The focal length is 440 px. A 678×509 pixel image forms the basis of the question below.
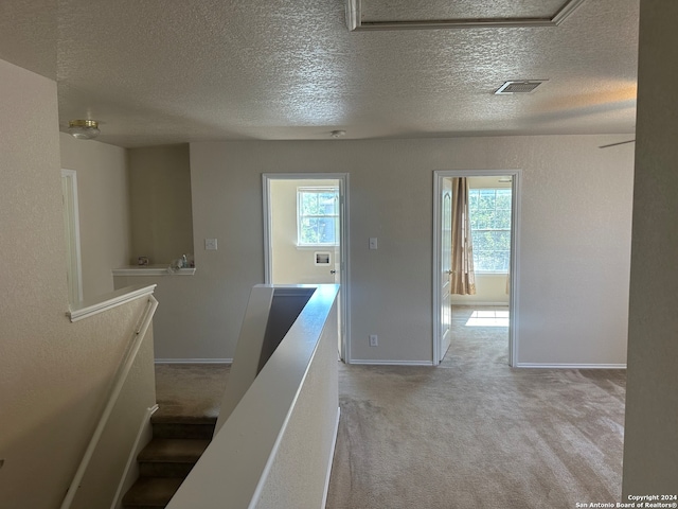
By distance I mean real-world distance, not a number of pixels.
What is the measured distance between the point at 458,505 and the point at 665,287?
1.95 m

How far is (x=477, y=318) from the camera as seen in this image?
21.0 ft

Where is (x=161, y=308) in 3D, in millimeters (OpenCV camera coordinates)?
(-1827, 551, 4516)

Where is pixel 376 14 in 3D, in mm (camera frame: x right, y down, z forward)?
(130, -827, 1512)

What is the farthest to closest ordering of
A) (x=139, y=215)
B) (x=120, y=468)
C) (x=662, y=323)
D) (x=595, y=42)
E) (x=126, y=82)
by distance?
(x=139, y=215) → (x=120, y=468) → (x=126, y=82) → (x=595, y=42) → (x=662, y=323)

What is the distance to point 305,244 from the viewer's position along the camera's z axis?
236 inches

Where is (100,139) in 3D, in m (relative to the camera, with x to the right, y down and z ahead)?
(-2.20, -1.06, 4.04)

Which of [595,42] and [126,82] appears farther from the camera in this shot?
[126,82]

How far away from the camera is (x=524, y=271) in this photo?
429 centimetres

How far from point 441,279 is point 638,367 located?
11.3ft

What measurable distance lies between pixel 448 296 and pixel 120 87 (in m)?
3.66

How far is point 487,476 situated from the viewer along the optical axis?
261cm

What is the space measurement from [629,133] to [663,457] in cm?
405

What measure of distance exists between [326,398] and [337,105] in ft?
5.92

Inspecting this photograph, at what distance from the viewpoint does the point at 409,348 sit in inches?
175

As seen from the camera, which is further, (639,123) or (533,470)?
(533,470)

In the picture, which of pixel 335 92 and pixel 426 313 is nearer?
pixel 335 92

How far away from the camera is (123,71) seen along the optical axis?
211 centimetres

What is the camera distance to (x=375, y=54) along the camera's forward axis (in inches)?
75.1

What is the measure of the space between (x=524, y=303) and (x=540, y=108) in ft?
6.66

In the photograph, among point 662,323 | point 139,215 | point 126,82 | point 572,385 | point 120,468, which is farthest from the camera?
point 139,215

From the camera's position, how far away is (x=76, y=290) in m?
3.92

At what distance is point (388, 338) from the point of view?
4.46 meters
